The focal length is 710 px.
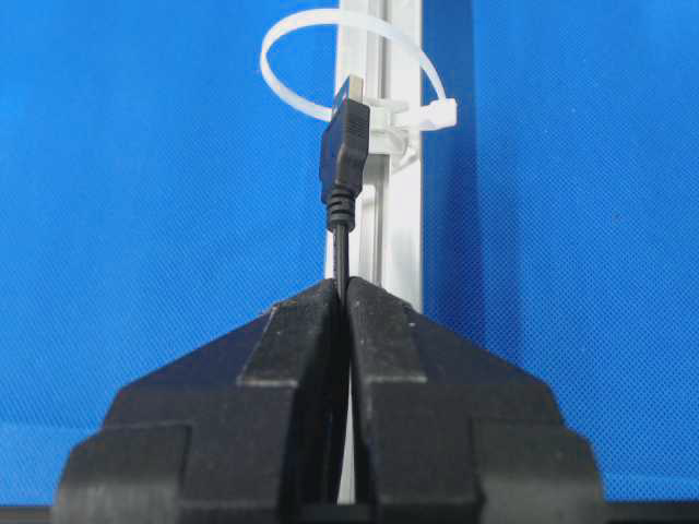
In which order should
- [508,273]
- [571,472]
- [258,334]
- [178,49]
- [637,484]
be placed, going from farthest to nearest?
[178,49]
[508,273]
[637,484]
[258,334]
[571,472]

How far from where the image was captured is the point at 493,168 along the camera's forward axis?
25.5 centimetres

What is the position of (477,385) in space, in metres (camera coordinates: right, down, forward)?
(0.017, 0.014, 0.090)

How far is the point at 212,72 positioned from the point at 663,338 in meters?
0.19

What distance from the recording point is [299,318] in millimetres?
122

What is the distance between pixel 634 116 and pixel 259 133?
13.9cm

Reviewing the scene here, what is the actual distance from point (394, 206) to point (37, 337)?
0.12 m

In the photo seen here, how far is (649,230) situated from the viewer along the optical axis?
0.24 metres

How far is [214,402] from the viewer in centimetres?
8.7

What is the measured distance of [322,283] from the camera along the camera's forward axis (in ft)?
0.47

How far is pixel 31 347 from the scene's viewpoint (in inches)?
9.04

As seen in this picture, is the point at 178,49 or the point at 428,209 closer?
the point at 428,209

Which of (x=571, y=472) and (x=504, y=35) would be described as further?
(x=504, y=35)

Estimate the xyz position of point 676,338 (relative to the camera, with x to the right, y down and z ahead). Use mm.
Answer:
(107, 22, 230)

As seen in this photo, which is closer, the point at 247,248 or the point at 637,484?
the point at 637,484

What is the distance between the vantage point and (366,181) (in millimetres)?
224

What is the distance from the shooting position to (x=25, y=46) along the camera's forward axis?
0.916 feet

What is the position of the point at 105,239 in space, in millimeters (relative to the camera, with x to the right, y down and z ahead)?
(-83, -11, 245)

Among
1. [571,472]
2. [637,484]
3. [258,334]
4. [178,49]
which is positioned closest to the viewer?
[571,472]

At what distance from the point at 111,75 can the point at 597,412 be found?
212 mm

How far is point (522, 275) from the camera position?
239 mm

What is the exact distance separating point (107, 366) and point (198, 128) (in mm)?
93

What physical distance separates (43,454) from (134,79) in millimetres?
142
